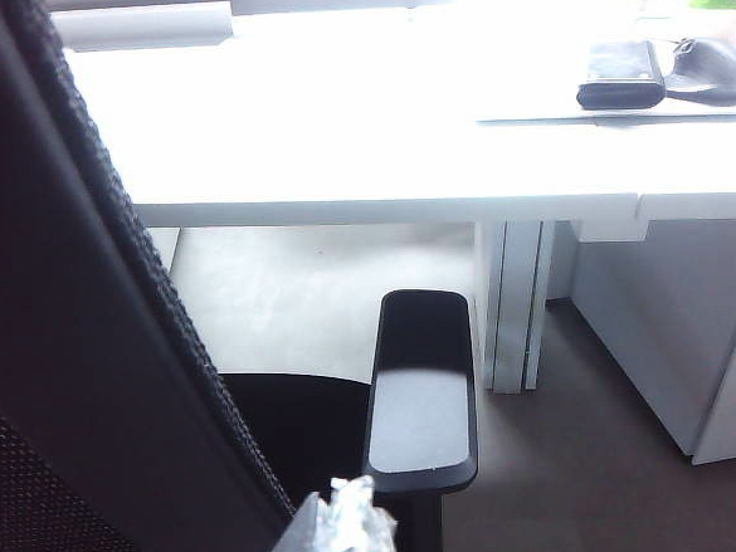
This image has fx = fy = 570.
Looking from the camera, how much further away is the surface at (526, 298) than the surface at (490, 87)? (Unit: cm) Answer in a sentence. The depth gap between the surface at (490, 87) and the farther surface at (526, 298) is 41.2 centimeters.
Which of these two is further from the camera: the surface at (610, 301), the surface at (408, 94)? Answer in a sentence. Of the two, the surface at (610, 301) and the surface at (408, 94), the farther is the surface at (610, 301).
Range to the surface at (632, 296)? (Unit: cm) Answer in a sentence. Seen from the camera, the surface at (632, 296) lies at a depth of 115.4 centimeters.
Depth ordering question: the surface at (199, 0) in front of the surface at (311, 159) relative to the camera? No
How far is the surface at (526, 298) located from the surface at (199, 0)? (Unit: cm) Answer in a sentence. The estimated distance from the surface at (199, 0) to the surface at (526, 298) is 81.1 centimeters.
